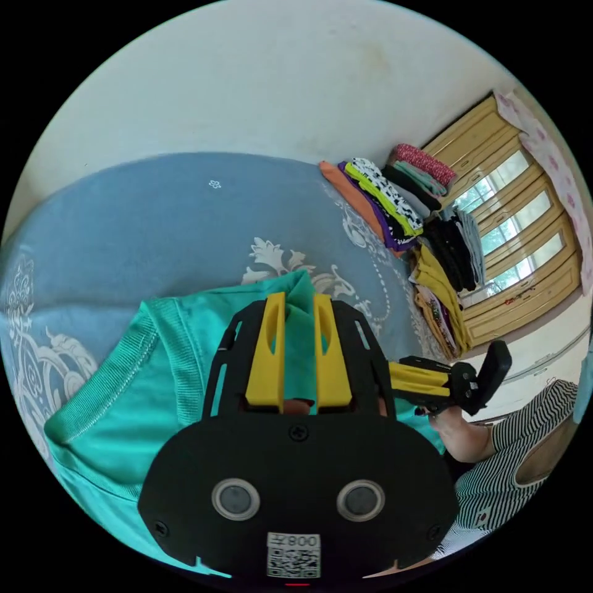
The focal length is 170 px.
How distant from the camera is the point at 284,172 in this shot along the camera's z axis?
57.3 cm

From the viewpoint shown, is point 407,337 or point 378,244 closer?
point 407,337

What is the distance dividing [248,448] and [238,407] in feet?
0.062

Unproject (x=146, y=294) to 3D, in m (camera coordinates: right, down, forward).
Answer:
(-0.235, -0.012, 0.206)

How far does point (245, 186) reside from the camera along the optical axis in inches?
16.42

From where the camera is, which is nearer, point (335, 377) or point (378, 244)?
point (335, 377)

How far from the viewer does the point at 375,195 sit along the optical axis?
71.6 centimetres

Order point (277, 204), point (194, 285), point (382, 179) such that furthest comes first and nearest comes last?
point (382, 179)
point (277, 204)
point (194, 285)

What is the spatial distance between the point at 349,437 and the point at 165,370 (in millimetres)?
244

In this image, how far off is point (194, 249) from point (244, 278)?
11.0 centimetres

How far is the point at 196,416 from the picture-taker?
0.178 metres

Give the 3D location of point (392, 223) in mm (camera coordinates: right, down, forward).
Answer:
(460, -384, 734)

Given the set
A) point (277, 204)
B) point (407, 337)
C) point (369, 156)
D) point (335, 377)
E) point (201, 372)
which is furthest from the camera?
point (369, 156)

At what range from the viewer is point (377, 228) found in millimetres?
785

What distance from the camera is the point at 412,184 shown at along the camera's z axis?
102.1 cm

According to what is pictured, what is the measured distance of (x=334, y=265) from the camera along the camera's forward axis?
488mm

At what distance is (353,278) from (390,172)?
4.166ft

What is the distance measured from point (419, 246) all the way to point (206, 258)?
1161mm

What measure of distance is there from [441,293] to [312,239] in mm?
703

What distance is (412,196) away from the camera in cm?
106.4

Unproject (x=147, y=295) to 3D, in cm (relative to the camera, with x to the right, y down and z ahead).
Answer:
(-23.3, -1.0, 20.7)

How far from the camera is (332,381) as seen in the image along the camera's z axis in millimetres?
69

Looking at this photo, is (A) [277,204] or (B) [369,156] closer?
(A) [277,204]
